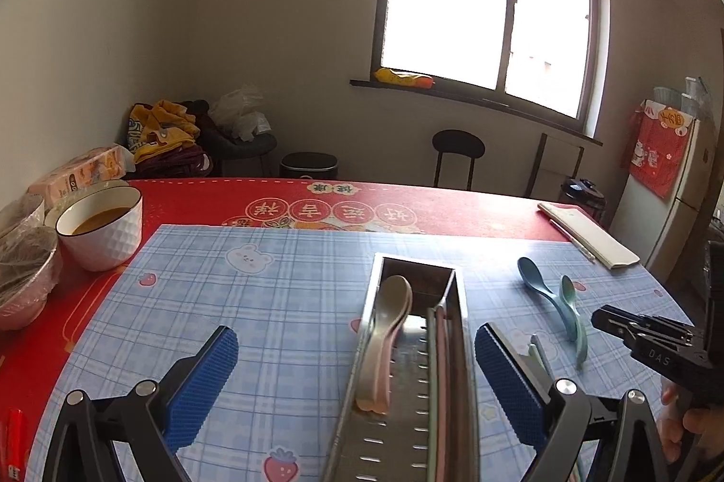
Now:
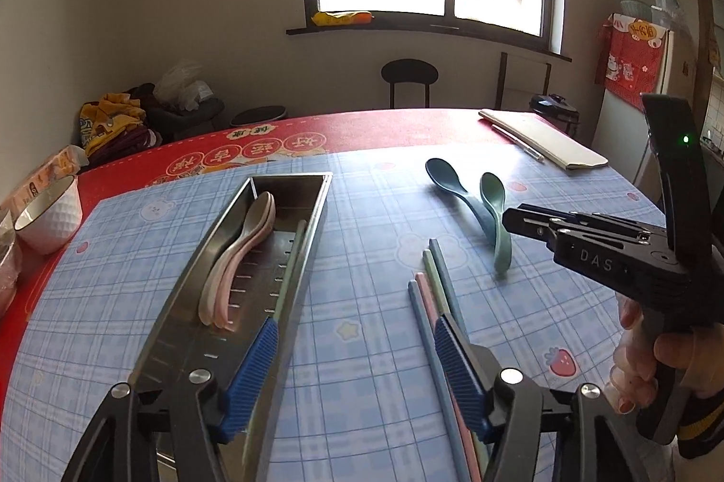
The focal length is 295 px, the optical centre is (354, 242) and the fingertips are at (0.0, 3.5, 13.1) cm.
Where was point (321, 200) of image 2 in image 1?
[458, 297]
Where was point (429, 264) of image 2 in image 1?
[537, 358]
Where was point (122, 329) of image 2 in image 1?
[239, 404]
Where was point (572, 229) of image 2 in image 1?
[646, 333]
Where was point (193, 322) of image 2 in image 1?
[352, 406]
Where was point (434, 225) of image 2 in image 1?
[530, 321]
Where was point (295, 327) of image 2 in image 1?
[462, 415]
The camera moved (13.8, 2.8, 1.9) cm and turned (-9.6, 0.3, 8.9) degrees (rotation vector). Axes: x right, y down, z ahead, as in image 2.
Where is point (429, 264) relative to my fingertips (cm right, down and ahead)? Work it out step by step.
In image 1: (537, 358)
Lens distortion: too large to triangulate
Estimated depth ~ 24.1 cm
Right of the camera ~ 6.3 cm
Down from the camera ~ 1.9 cm
From the fingertips = (right, down, depth) - fingertips = (6.3, 1.9, 24.1) - (0.0, 3.5, 13.1) = (6.3, -1.6, 11.0) cm
Between the fingers? no
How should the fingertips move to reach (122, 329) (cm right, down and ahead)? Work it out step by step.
In image 1: (239, 404)
Lens distortion: too large to triangulate
Estimated depth ~ 19.7 cm
Right of the camera ~ -21.1 cm
Down from the camera ~ 8.0 cm
From the fingertips = (right, down, depth) - fingertips = (-21.1, 8.0, 19.7) - (0.0, 3.5, 13.1) = (-21.1, 4.5, 6.6) cm
Between the fingers? no
